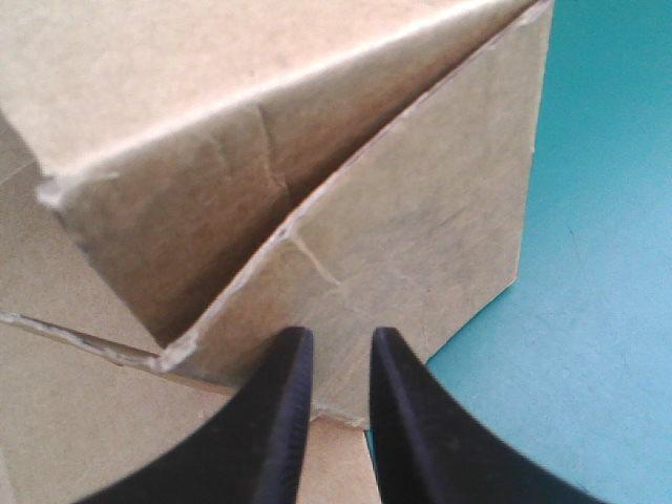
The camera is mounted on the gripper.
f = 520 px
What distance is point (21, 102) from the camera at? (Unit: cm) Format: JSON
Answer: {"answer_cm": 8.4}
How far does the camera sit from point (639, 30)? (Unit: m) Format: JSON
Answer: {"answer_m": 0.319}
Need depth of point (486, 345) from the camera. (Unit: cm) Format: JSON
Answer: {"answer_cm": 26.3}
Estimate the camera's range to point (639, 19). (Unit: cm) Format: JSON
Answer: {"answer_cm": 32.3}
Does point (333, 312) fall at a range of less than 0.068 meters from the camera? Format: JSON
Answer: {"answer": false}
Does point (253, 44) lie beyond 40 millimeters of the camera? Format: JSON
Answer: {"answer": true}
